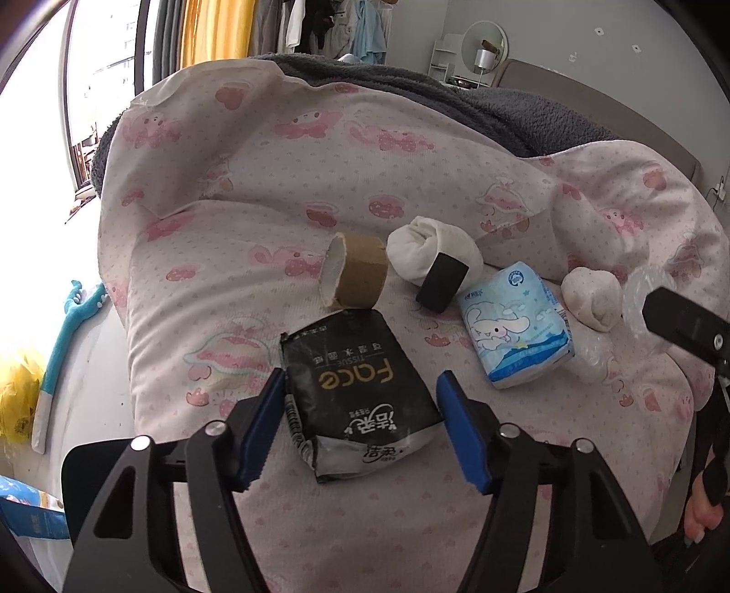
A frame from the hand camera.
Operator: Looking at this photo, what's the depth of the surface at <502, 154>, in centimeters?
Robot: approximately 22.9 centimeters
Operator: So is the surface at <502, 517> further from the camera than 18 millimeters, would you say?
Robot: yes
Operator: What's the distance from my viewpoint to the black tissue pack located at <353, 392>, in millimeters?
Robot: approximately 106 millimeters
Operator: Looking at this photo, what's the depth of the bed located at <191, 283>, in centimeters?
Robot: approximately 16.8 centimeters
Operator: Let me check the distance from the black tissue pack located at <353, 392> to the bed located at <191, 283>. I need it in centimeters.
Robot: approximately 14.0 centimeters
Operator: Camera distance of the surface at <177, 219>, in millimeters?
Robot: approximately 227 millimeters
